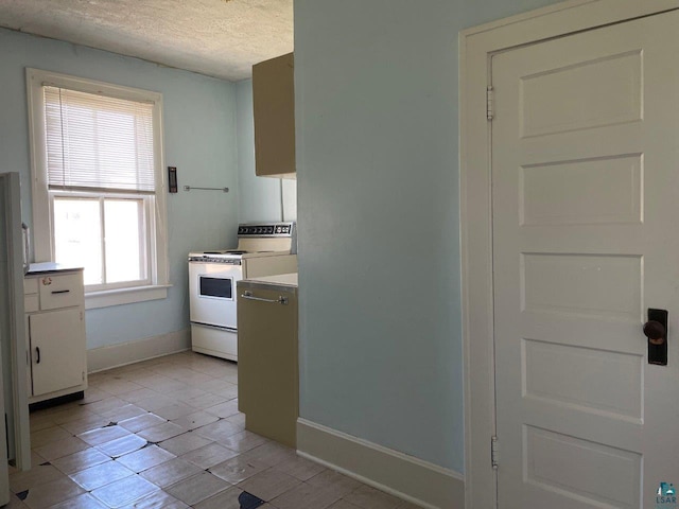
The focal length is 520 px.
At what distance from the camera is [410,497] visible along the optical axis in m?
2.32

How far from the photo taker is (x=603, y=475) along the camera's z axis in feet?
5.92

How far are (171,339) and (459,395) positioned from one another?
3548 millimetres

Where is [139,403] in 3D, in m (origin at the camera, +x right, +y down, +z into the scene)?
(-1.42, 1.05, 3.66)

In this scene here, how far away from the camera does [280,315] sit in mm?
2910

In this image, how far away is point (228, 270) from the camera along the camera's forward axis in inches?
180

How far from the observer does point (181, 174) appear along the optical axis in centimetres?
502

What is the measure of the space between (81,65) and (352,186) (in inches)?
120

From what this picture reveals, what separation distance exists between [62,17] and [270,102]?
1.86 metres

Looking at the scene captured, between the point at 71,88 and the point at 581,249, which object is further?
the point at 71,88

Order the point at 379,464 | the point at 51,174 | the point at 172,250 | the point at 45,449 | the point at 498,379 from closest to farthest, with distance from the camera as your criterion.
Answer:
the point at 498,379 → the point at 379,464 → the point at 45,449 → the point at 51,174 → the point at 172,250

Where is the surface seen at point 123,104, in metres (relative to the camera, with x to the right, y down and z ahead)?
(-1.90, -1.32, 4.55)

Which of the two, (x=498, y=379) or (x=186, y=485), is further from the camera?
(x=186, y=485)

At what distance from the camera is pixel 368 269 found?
246cm

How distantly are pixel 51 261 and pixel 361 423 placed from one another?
296 centimetres

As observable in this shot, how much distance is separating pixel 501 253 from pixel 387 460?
3.69ft

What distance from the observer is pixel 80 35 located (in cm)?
402

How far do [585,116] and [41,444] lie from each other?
3.23m

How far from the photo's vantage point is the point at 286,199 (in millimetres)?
5098

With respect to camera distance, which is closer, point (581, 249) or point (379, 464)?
point (581, 249)

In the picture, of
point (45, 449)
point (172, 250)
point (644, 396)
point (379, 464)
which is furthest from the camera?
point (172, 250)

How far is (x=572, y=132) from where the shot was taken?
1805 millimetres

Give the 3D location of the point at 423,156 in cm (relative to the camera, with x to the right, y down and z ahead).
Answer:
(36, -42, 222)
